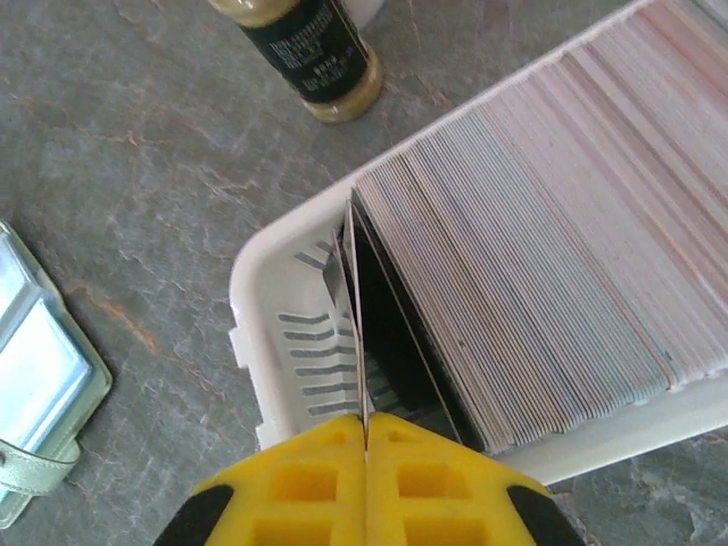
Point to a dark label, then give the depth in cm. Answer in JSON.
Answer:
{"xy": [309, 46], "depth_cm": 16.2}

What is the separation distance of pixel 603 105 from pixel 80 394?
0.26 meters

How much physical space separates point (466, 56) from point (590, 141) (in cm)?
10.3

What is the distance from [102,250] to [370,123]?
6.82 inches

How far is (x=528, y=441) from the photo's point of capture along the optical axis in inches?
4.04

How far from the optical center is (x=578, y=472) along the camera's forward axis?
0.11 m

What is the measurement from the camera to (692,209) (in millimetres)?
97

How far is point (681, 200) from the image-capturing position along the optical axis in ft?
0.32

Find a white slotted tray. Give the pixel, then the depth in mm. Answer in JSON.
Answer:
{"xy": [267, 313], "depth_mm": 162}

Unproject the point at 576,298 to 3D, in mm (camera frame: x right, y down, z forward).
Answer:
(48, 7, 103)

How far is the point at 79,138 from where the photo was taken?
0.949 ft

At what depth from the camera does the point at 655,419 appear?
4.06 inches

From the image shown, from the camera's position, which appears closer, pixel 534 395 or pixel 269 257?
pixel 534 395

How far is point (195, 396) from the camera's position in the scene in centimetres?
20.9

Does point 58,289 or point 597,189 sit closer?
point 597,189

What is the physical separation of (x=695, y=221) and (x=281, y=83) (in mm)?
196

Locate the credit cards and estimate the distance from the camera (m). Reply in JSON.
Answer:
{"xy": [546, 205], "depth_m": 0.110}

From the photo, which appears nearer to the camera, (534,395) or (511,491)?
(511,491)

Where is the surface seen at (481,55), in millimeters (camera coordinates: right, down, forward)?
(48, -91, 189)

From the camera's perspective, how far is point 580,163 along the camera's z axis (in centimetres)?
10.9
